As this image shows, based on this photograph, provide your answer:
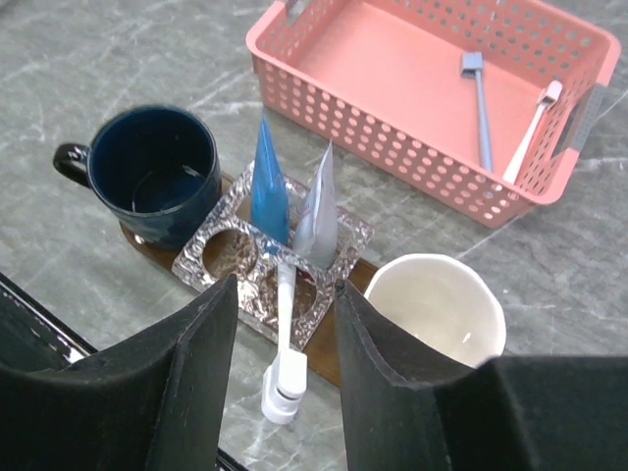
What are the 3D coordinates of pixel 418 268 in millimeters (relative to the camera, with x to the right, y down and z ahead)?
(62, 19, 256)

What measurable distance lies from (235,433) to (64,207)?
0.258 metres

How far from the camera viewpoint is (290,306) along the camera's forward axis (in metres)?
0.264

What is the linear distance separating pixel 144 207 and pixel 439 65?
13.87 inches

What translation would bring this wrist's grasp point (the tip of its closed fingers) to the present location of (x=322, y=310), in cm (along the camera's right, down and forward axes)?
(1.6, 2.9, 12.2)

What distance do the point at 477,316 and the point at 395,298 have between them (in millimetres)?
47

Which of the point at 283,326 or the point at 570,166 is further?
the point at 570,166

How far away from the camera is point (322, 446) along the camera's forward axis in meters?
0.340

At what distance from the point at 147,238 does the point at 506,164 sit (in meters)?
0.354

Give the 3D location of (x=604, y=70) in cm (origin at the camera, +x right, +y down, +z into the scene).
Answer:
(26.3, -15.0, 39.0)

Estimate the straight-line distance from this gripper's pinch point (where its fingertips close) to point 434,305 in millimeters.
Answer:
140

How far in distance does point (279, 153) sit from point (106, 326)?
22.6cm

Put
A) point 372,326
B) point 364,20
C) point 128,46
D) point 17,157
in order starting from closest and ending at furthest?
point 372,326 → point 17,157 → point 128,46 → point 364,20

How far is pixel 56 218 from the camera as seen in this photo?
0.387 metres

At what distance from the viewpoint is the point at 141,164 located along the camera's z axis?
350mm

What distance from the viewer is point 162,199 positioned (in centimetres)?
36.5

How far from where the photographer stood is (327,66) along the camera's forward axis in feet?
1.542

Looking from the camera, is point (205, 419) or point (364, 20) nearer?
point (205, 419)

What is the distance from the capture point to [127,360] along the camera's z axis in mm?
76

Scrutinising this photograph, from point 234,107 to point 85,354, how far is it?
0.275 metres

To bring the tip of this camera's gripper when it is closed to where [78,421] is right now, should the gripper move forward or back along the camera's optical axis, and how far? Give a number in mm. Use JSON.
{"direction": "back", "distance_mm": 101}

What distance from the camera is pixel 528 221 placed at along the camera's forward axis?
1.395 feet

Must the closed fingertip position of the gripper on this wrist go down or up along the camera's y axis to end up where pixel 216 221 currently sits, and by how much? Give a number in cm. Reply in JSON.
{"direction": "up", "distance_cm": 2.8}

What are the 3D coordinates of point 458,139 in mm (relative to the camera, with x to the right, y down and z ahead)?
(151, -100, 448)

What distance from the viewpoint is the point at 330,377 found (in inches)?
13.25

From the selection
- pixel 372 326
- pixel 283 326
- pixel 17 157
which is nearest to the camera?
pixel 372 326

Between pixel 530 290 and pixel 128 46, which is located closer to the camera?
pixel 530 290
